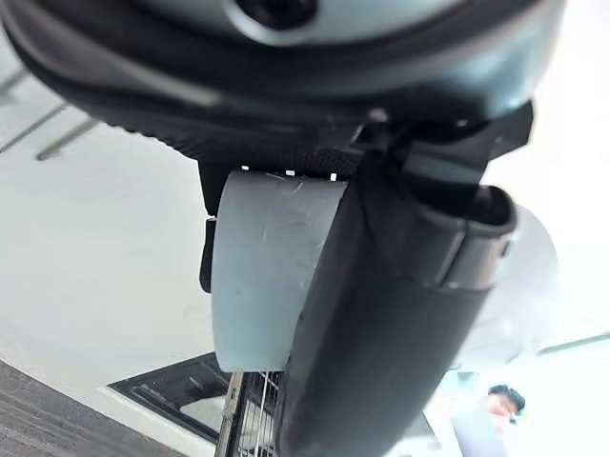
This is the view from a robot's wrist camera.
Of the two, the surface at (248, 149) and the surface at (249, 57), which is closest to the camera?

the surface at (249, 57)

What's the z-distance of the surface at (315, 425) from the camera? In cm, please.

7.4cm

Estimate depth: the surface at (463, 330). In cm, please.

6.1cm

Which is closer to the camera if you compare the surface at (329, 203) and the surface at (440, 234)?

the surface at (440, 234)

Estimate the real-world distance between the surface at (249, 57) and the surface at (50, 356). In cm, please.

81.2cm

